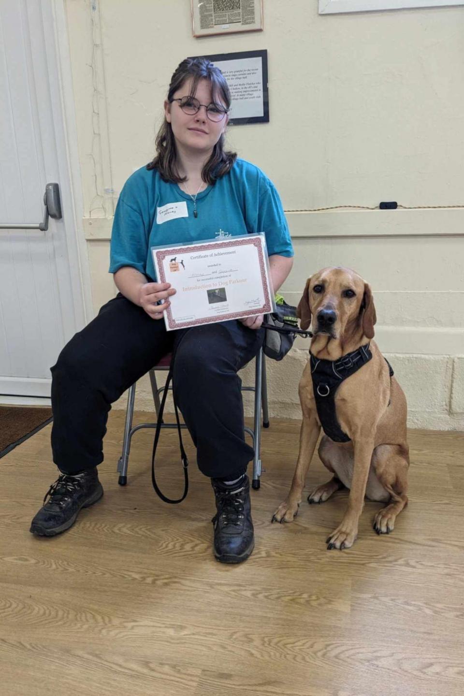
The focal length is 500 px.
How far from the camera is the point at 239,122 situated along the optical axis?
2.45 meters

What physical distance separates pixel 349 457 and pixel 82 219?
6.06 feet

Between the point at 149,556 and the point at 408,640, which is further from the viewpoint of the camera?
the point at 149,556

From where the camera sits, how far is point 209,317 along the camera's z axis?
1.71 m

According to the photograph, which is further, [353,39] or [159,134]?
[353,39]

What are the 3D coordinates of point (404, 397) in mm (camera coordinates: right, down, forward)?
(655, 186, 1897)

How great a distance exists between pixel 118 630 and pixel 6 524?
2.38 ft

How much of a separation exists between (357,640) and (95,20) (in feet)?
9.20

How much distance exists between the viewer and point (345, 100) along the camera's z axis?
7.67 feet

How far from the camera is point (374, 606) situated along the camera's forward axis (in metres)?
1.44

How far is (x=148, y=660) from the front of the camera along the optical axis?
127 centimetres

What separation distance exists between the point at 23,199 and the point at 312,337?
1.99 m

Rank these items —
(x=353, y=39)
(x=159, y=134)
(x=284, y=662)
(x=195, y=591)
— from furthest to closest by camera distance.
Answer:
1. (x=353, y=39)
2. (x=159, y=134)
3. (x=195, y=591)
4. (x=284, y=662)

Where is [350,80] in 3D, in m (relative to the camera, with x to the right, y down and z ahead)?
(0.55, -1.24, 2.31)

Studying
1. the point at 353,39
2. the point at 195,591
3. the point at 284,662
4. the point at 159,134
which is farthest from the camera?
the point at 353,39

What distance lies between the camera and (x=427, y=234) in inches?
94.0

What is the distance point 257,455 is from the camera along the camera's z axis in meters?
2.10

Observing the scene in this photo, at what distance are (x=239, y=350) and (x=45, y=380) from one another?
1.81m

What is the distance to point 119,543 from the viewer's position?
5.68ft

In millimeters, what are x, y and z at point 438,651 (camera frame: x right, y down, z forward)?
(532, 782, 1285)

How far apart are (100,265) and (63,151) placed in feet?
2.05

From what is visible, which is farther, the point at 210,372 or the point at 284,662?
the point at 210,372

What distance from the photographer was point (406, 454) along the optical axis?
1.84 m
